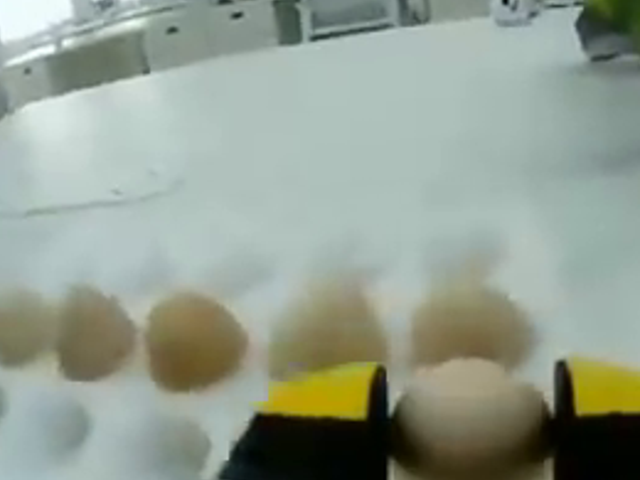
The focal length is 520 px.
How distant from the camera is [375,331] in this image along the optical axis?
0.561 ft

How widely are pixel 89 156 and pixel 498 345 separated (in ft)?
1.822

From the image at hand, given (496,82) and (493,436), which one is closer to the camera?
(493,436)

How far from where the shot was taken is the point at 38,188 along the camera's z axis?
0.527 meters

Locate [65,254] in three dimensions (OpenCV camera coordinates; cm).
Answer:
(-20.2, 2.2, 37.3)

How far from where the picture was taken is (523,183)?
309 mm

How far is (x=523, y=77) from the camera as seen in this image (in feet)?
1.611

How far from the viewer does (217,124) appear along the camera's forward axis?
56.7cm

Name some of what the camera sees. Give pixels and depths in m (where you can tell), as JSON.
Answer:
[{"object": "white tray", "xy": [45, 464]}, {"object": "tan egg", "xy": [471, 441], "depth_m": 0.096}]

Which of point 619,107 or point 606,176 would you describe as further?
point 619,107

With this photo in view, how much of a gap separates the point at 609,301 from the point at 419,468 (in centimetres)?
14.7

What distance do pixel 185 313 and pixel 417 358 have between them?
88 millimetres

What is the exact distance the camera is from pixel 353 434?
8.5 cm

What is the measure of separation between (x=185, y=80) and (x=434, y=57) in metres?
0.440

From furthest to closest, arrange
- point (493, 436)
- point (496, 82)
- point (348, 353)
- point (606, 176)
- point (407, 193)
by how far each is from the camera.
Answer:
point (496, 82) > point (407, 193) > point (606, 176) > point (348, 353) > point (493, 436)

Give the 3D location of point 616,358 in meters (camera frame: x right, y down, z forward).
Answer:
(0.111, 0.052, 0.177)

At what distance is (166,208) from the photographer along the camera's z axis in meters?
0.403

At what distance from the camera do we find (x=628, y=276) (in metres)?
0.211
